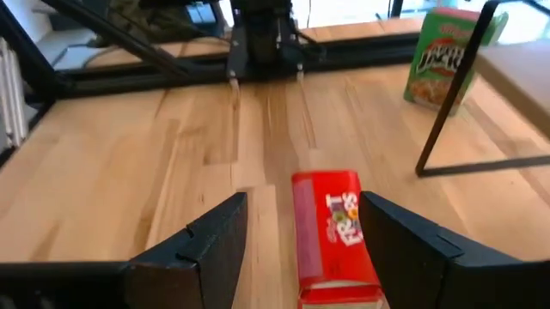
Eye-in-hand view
distance the point at (112,49) to the point at (269,142) (centimeters) ... 45.1
farther from viewpoint the point at (162,185) vs the point at (112,49) ... point at (112,49)
the point at (81,99) distance to camera (centimeters) ... 47.4
range delta the point at (269,142) minus the point at (522,221) (centimeters) ... 10.1
the point at (175,175) range from camera (centimeters) ... 33.8
the point at (515,122) depth (from camera) (centimeters) ... 35.3
